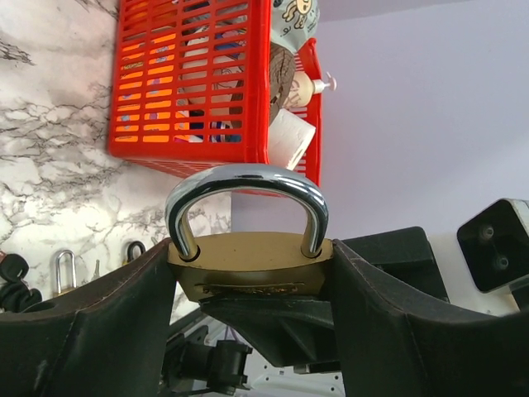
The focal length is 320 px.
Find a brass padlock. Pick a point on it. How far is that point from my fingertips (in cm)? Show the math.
Where the fingertips would meet: pixel (252, 243), depth: about 14.9 cm
Brass padlock: pixel (249, 262), depth: about 12.7 cm
Ahead = object depth - fingertip depth = 12.7 - 14.9 = -2.2 cm
Right of the fingertips: about 0.0 cm
Down from the fingertips: about 0.5 cm
Straight-line distance = sqrt(ahead^2 + right^2 + down^2) = sqrt((-2.2)^2 + 0.0^2 + 0.5^2) = 2.3 cm
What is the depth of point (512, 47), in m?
0.72
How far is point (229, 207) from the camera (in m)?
0.86
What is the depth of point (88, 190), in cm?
41.7
